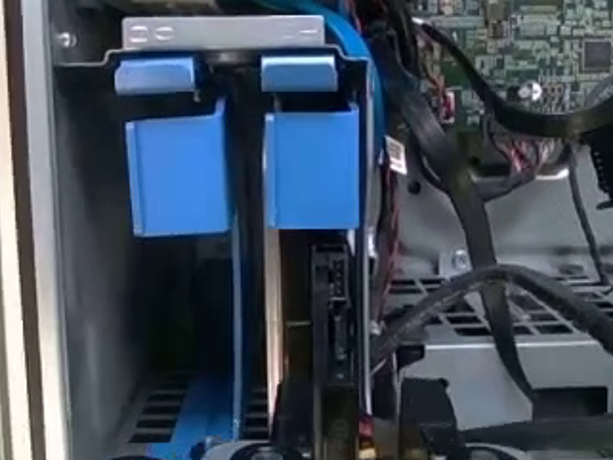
Give me the range from the camera to the point at column 39, row 453. (in inches) Answer in JSON.
=> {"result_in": 6.6}
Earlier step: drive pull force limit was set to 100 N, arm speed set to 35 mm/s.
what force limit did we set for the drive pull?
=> The drive pull force limit was set to 100 N.
distance camera the spot at column 335, row 321
(in inches) Answer in JSON.
=> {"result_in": 7.0}
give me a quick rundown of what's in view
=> Looks like the inside of an open computer case. On the left there's a dark bay with two blue plastic tabs under a silver metal bracket, and a blue cable runs alongside it. On the right there's a green circuit board at the top, with black cables crossing over grey metal panels below.
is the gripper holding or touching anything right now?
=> Nothing clearly visible in its grip
Give me the depth of the point at column 306, row 271. (in inches) Answer in JSON.
=> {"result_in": 7.0}
Between the spot at column 335, row 321 and the point at column 86, row 58, what's the distance? (in inches) Answer in JSON.
=> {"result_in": 3.4}
